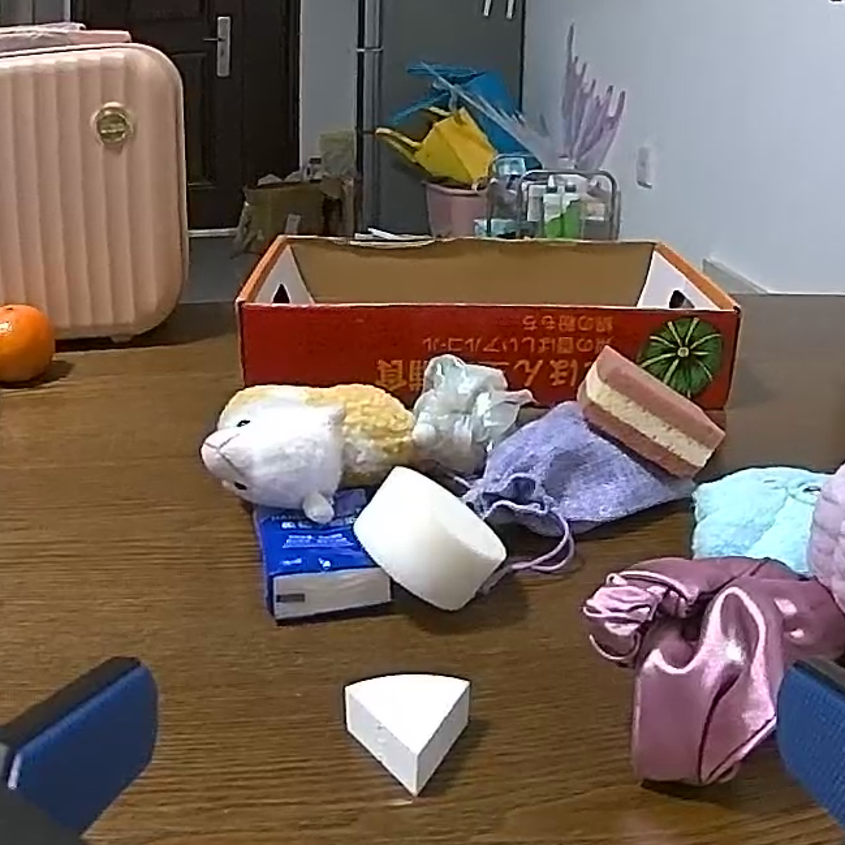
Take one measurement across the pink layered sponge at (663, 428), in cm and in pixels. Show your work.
Physical span: about 7.6 cm
Opposite edges: (585, 375), (707, 459)
Span in the image = sqrt((707 - 585)^2 + (459 - 375)^2) = 148 px
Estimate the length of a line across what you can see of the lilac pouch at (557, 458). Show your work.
Physical span: about 6.2 cm
Opposite edges: (535, 421), (598, 525)
Span in the image = sqrt((598 - 535)^2 + (525 - 421)^2) = 122 px
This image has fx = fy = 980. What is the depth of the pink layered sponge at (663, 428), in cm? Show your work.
Distance = focal length * physical span / span in the image = 980 * 7.6 / 148 = 50.3 cm
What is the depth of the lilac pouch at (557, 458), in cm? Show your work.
Distance = focal length * physical span / span in the image = 980 * 6.2 / 122 = 49.8 cm
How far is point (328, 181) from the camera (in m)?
4.543
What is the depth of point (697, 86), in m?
1.863
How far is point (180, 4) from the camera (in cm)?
447.5
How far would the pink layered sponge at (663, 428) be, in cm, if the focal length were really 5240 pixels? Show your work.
Distance = focal length * physical span / span in the image = 5240 * 7.6 / 148 = 269.1 cm
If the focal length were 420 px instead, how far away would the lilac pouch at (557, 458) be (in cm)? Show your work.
Distance = focal length * physical span / span in the image = 420 * 6.2 / 122 = 21.3 cm
